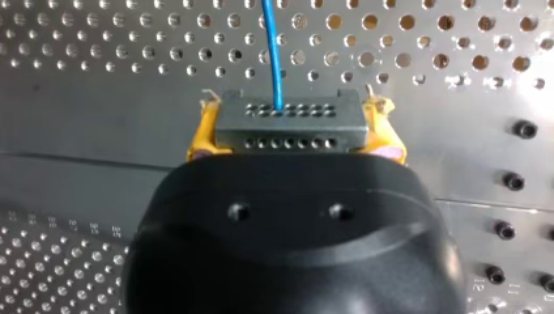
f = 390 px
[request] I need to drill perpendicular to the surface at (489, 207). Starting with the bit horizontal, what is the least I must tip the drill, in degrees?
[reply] Roughly 90°.
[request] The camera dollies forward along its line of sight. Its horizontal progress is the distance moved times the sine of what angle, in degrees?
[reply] Roughly 21°.
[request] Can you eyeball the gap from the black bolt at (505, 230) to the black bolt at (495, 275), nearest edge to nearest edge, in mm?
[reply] Roughly 19 mm.
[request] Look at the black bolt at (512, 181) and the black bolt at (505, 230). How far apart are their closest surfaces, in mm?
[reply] Roughly 21 mm.
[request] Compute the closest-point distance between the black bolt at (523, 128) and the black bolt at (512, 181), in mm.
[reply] Roughly 21 mm.
